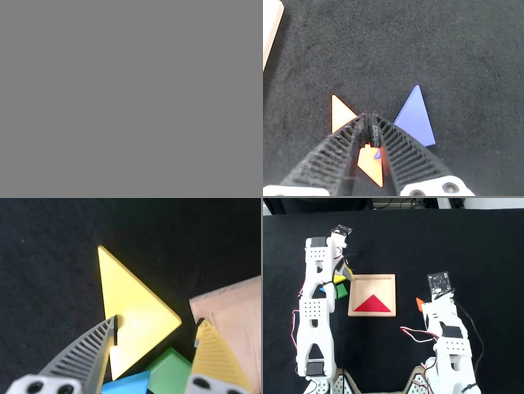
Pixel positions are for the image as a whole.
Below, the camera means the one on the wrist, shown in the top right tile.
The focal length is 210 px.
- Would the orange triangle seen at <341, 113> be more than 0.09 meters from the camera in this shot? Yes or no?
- Yes.
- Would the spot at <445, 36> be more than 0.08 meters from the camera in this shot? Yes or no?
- Yes.
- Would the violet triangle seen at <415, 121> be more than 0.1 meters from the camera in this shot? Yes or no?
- Yes.
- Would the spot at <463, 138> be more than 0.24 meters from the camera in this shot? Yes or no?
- No.
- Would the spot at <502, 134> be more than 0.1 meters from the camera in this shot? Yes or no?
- Yes.
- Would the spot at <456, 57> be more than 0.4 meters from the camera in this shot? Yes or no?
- No.
